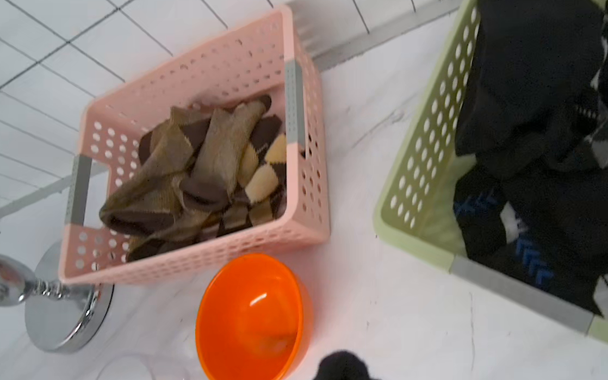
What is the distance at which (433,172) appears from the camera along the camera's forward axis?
299 mm

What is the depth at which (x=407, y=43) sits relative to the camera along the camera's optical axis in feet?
1.283

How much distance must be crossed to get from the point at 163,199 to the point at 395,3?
1.013ft

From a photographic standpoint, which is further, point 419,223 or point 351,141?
point 351,141

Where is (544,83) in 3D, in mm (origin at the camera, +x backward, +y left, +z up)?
(-218, -153, 64)

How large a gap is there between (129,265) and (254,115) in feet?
0.598

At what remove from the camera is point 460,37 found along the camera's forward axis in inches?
10.69

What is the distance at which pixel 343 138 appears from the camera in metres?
0.394

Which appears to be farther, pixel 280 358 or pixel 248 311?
pixel 248 311

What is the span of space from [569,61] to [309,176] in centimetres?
21.4

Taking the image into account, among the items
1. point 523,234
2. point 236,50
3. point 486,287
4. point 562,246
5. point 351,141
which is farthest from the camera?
point 236,50

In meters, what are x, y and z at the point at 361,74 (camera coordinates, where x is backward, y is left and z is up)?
(-0.409, -0.066, 0.115)

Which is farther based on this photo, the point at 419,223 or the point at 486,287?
the point at 419,223

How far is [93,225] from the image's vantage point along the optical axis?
1.598ft

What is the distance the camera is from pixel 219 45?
0.424 m

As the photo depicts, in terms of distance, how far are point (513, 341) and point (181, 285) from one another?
36.1 centimetres

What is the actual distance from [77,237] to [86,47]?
7.66 inches

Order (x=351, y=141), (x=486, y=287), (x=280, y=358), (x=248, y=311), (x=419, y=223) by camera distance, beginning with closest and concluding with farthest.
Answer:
(x=486, y=287)
(x=419, y=223)
(x=280, y=358)
(x=248, y=311)
(x=351, y=141)

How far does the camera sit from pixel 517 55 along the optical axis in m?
0.226

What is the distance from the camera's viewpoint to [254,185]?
0.363 metres

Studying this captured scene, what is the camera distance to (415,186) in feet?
0.921

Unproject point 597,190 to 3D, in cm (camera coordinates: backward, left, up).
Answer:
(-20.5, -18.6, 0.1)

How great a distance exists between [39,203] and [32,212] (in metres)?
0.021
